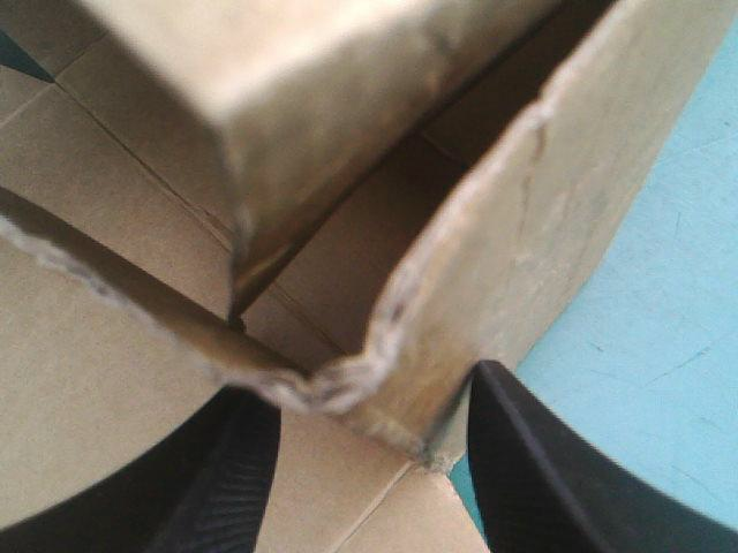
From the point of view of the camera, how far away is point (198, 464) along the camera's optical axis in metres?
0.08

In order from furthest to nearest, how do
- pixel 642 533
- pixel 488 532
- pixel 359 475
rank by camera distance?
pixel 359 475, pixel 488 532, pixel 642 533

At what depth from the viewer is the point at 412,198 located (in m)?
0.25

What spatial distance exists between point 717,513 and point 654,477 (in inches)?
0.91

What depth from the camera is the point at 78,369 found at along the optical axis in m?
0.24

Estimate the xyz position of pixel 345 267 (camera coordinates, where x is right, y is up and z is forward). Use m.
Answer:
(-0.009, -0.008, 0.239)

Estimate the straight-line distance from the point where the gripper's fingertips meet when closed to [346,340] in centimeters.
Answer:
10.7

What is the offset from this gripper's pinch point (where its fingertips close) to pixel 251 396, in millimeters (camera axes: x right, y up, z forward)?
(-22, 6, -23)

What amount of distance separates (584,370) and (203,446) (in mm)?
179

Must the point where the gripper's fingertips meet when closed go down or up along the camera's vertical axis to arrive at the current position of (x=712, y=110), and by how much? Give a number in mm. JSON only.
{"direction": "up", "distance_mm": 95}

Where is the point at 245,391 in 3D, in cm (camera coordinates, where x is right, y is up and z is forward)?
(-2.2, -2.5, 10.1)

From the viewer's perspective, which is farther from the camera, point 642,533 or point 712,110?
point 712,110

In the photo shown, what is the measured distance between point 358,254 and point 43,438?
0.488 ft

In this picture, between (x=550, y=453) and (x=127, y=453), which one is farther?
(x=127, y=453)

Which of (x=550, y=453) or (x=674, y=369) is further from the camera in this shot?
(x=674, y=369)

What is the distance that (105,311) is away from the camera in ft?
0.82

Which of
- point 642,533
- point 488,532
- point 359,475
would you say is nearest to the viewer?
point 642,533

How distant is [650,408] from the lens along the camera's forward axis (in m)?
0.22

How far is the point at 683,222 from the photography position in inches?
9.48

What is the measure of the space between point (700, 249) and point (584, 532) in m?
0.21

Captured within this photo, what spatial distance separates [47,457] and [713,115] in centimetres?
31.8

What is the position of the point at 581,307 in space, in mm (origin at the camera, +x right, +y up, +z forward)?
(87, -23, 234)

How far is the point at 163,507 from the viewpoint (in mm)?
67

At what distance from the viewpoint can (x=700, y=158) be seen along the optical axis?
0.25 metres

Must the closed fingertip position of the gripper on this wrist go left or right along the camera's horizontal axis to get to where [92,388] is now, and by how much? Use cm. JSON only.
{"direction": "left", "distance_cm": 11.6}

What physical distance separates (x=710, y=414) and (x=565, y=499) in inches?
7.02

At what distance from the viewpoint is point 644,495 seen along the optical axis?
7.3 centimetres
